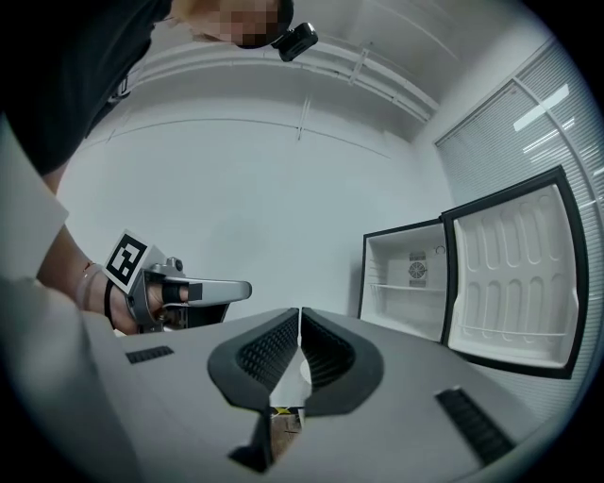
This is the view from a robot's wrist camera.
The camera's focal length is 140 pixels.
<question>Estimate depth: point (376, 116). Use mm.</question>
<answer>~1514 millimeters</answer>
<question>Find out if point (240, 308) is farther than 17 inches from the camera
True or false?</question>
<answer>true</answer>
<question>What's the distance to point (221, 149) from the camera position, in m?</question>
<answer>~0.932 meters</answer>
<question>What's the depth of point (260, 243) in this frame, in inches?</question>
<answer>~32.0 inches</answer>
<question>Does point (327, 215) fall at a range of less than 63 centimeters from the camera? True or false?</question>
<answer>false</answer>
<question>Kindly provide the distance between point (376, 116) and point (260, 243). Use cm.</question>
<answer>~231.0 centimeters</answer>
